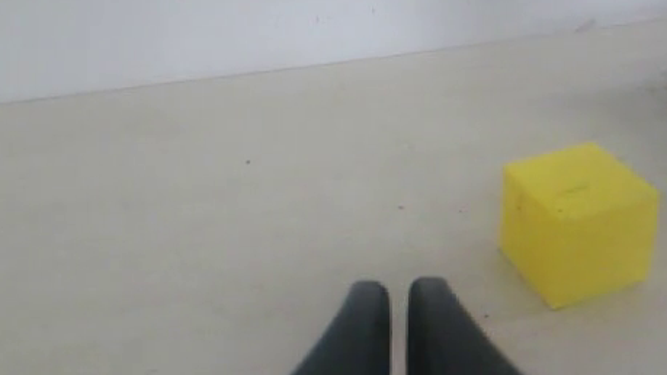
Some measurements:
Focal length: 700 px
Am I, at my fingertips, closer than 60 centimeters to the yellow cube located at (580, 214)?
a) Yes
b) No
a)
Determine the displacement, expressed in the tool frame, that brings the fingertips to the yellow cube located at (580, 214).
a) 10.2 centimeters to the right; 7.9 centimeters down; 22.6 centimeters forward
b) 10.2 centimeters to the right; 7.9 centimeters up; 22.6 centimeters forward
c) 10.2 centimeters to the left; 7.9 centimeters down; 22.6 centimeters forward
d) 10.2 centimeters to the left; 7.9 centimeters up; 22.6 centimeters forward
a)
